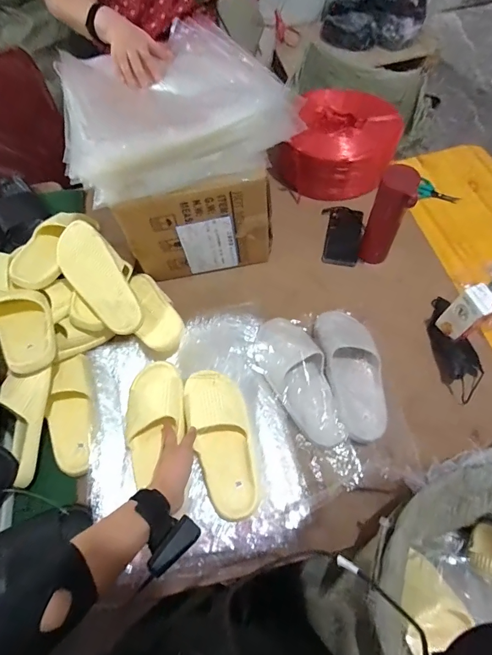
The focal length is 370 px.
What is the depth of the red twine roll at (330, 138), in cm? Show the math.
Opposite edges: (269, 151), (396, 151)
True size across the view ≈ 31.3 cm
Apparent size = 396 - 269 = 127 px
Depth = focal length · true size / apparent size = 370 · 31.3 / 127 = 91.2 cm
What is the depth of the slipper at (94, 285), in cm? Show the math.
Opposite edges: (64, 229), (137, 329)
True size across the view ≈ 25.0 cm
Apparent size = √((137 - 64)² + (329 - 229)²) = 124 px
Depth = focal length · true size / apparent size = 370 · 25.0 / 124 = 74.6 cm
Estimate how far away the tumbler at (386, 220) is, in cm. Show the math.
Opposite edges: (406, 165), (374, 264)
True size across the view ≈ 20.9 cm
Apparent size = √((406 - 374)² + (264 - 165)²) = 104 px
Depth = focal length · true size / apparent size = 370 · 20.9 / 104 = 74.4 cm
